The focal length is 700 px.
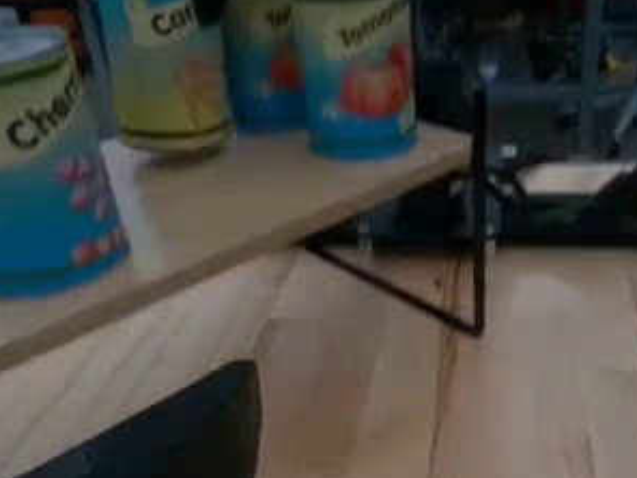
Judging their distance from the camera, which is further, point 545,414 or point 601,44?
point 601,44

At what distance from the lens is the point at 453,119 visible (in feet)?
1.590

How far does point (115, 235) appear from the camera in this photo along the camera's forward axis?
332 millimetres

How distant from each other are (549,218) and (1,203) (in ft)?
1.421

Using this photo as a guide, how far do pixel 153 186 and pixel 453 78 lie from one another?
0.724ft

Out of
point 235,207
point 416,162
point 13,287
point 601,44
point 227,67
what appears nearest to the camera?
point 13,287

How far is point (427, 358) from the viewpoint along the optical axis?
0.476 m

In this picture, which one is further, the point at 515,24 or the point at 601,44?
the point at 515,24

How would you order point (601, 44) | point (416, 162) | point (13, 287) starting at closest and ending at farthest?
point (13, 287)
point (416, 162)
point (601, 44)

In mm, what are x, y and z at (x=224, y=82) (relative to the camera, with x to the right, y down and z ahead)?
(-55, -94, 439)

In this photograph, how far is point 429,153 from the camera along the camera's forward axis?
1.360 ft

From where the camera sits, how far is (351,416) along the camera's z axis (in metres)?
0.433

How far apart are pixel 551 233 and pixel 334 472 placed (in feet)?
0.995

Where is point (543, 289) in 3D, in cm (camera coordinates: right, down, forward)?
(17.8, 4.0, 53.1)

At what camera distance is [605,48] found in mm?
2935

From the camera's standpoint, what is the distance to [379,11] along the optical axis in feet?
1.262

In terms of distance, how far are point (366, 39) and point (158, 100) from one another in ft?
0.405

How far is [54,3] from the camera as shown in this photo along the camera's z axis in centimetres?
333.6

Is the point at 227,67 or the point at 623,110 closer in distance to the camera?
the point at 227,67

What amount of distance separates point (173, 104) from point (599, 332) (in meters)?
0.321

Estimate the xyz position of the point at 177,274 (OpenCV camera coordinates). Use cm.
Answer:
(-6.2, 1.6, 32.4)

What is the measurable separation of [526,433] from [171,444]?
36.2 cm

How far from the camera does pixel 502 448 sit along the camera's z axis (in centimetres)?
39.0
